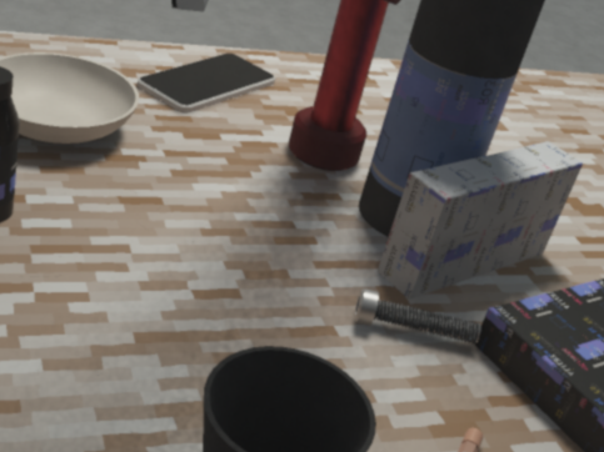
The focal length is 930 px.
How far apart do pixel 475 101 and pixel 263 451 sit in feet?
1.06

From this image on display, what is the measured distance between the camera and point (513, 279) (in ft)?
2.52

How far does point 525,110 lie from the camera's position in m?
1.07

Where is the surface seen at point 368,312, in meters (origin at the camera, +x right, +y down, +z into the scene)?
(0.046, 0.061, 0.657)

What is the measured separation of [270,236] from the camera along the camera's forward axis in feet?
2.42

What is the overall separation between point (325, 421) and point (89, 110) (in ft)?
1.45

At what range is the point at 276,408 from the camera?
1.688 ft

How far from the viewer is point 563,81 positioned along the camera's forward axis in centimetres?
117.8

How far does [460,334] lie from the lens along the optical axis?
666 mm

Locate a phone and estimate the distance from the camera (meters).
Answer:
(205, 81), 0.931 meters

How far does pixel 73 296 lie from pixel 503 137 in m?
0.54

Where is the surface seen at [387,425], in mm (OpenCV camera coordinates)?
(53, 125, 591)

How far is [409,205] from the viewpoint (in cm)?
68.9

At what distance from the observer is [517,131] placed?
1.02 metres

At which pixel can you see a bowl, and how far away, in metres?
(68, 96), 0.844 metres
